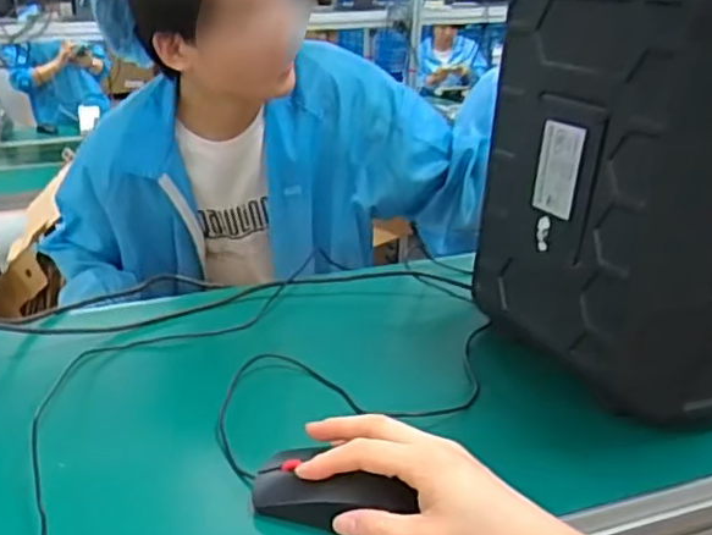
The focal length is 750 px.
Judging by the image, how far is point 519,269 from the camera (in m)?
0.577

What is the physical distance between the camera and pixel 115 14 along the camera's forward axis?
2.885 ft

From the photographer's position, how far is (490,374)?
25.88 inches

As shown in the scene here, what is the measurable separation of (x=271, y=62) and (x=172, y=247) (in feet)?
1.083

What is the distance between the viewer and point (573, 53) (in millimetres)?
513

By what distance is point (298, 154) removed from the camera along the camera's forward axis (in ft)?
3.411

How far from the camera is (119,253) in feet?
3.613

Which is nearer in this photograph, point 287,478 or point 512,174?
point 287,478

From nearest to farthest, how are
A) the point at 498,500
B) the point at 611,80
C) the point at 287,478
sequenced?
the point at 498,500, the point at 287,478, the point at 611,80

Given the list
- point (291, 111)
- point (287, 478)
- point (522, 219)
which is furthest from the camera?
point (291, 111)

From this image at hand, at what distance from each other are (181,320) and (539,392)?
311 millimetres

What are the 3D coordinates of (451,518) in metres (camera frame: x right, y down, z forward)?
(0.048, 0.127, 0.373)

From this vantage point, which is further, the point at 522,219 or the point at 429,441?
the point at 522,219

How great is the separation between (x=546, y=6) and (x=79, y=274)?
2.651ft

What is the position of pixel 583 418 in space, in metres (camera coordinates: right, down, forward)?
(0.179, 0.122, 0.608)

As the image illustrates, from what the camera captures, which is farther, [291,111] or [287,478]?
[291,111]

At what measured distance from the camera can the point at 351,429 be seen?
0.437m

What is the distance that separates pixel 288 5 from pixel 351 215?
0.305 m

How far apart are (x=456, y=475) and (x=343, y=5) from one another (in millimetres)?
2570

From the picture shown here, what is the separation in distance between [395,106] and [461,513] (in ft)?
2.452

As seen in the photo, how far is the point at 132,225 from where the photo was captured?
1.070 m

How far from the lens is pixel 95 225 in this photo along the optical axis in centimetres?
107.8

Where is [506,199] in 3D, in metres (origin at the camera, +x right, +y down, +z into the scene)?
(0.109, -0.047, 0.586)
